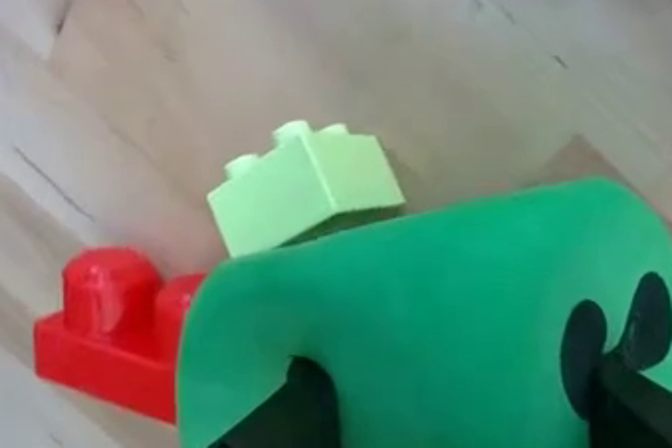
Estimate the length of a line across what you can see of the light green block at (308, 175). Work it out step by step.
Real size ≈ 3.6 cm
Endpoints: (210, 210), (380, 151)
Size in pixels = √((380 − 210)² + (210 − 151)²) = 180 px
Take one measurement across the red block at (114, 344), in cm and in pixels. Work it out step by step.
Real size ≈ 3.9 cm
Endpoints: (95, 398), (146, 256)
Size in pixels = √((146 − 95)² + (398 − 256)²) = 151 px
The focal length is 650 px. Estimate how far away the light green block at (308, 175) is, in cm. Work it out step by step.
Depth = focal length × real size ÷ size in pixels = 650 × 3.6 ÷ 180 = 13.0 cm
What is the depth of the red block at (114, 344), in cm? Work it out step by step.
Depth = focal length × real size ÷ size in pixels = 650 × 3.9 ÷ 151 = 16.8 cm
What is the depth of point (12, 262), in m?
0.183
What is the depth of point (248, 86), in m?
0.141
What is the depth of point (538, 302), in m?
0.085
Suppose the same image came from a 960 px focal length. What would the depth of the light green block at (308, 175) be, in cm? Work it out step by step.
Depth = focal length × real size ÷ size in pixels = 960 × 3.6 ÷ 180 = 19.2 cm
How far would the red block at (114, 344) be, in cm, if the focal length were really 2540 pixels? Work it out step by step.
Depth = focal length × real size ÷ size in pixels = 2540 × 3.9 ÷ 151 = 65.6 cm
